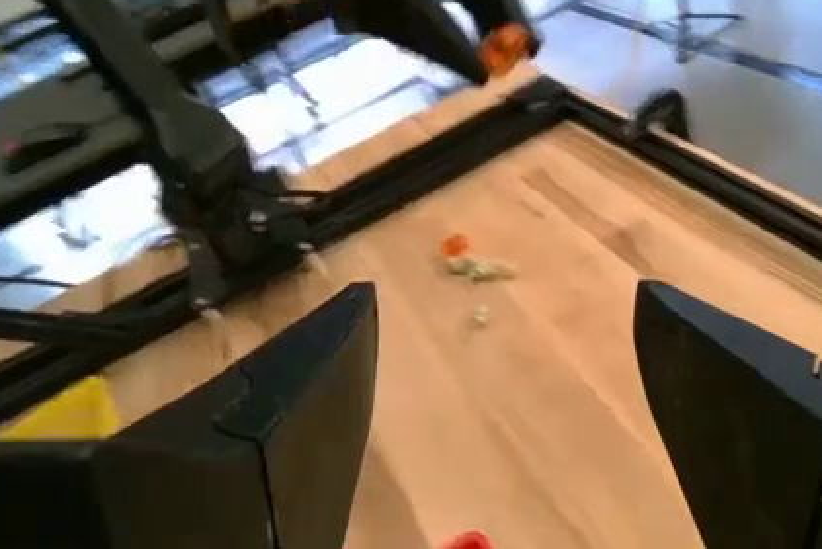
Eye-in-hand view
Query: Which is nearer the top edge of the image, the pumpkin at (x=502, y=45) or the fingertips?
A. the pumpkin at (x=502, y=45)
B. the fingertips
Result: A
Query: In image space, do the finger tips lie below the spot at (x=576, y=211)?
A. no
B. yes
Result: B
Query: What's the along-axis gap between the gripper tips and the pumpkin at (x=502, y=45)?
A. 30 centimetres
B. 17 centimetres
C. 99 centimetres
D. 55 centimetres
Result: B
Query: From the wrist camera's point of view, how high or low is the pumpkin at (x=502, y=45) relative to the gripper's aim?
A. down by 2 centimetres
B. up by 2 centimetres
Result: B
